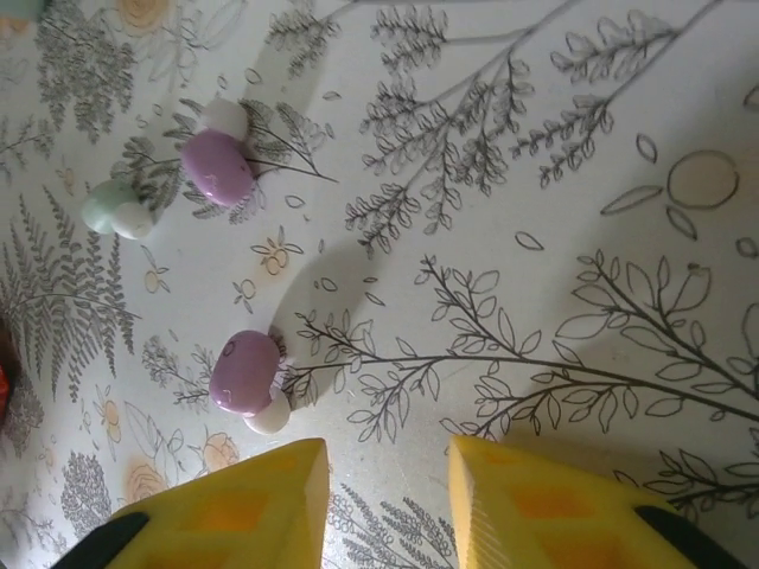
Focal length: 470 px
Looking at the gripper, is the pink-purple earbud at 215,162 off to its left or its right? Tell me briefly. Left for the pink-purple earbud at 215,162.
Is the gripper going to be short of the pink-purple earbud at 215,162 even after moving 0.03 m in the direction it points? Return a boolean. true
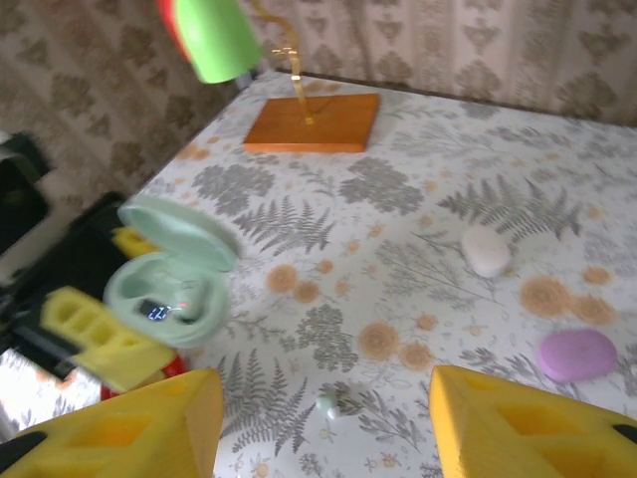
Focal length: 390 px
Looking at the gripper, is the purple oval case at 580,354 off to its left or its right? Tell me briefly. Right for the purple oval case.
Is the gripper going to be short of the purple oval case even after moving 0.08 m in the direction it points? Return a boolean. true
